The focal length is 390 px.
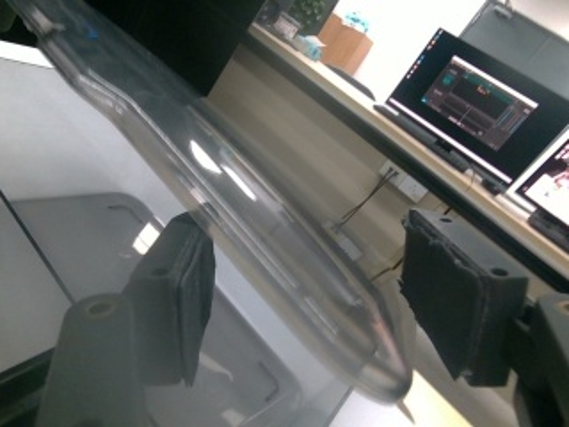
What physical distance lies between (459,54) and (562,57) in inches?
105.37

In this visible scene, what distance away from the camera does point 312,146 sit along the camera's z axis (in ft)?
4.94

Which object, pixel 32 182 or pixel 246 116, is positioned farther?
pixel 246 116

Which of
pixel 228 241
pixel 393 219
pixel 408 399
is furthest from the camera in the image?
pixel 393 219

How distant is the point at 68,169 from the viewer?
0.27 metres

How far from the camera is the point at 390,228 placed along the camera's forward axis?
4.616 feet

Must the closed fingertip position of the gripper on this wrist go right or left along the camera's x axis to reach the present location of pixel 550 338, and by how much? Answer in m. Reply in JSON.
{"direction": "right", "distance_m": 0.034}

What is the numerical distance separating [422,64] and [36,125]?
166.6 cm

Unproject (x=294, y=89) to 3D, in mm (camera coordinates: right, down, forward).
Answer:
(38, -483, 1510)

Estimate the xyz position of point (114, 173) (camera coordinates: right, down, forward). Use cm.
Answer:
(-13.7, -3.2, 30.9)

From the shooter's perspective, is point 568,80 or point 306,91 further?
point 568,80

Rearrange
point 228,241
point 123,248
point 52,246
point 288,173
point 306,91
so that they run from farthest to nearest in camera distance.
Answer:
point 288,173 → point 306,91 → point 123,248 → point 52,246 → point 228,241

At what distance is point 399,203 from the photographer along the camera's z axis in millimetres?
1370

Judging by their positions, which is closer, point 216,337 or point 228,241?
point 228,241

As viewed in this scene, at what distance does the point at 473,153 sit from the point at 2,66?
1.65 metres

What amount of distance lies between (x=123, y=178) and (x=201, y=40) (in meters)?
1.08

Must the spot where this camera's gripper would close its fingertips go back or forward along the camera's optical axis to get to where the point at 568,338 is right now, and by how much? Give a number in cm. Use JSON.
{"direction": "back", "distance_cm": 5.5}

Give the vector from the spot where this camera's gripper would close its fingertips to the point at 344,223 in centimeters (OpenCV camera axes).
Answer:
(22.0, 3.1, 136.5)

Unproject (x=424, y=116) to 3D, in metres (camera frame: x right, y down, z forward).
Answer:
(0.591, -0.411, 1.647)

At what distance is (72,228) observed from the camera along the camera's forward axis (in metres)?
0.27

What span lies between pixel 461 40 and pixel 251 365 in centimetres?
166.5

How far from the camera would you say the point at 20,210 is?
254 millimetres

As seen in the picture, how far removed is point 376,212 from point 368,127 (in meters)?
0.47

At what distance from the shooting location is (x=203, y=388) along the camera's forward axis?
8.98 inches

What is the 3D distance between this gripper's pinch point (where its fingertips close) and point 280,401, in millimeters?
181

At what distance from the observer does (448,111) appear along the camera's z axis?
1592mm

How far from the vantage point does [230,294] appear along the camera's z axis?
29.9 centimetres
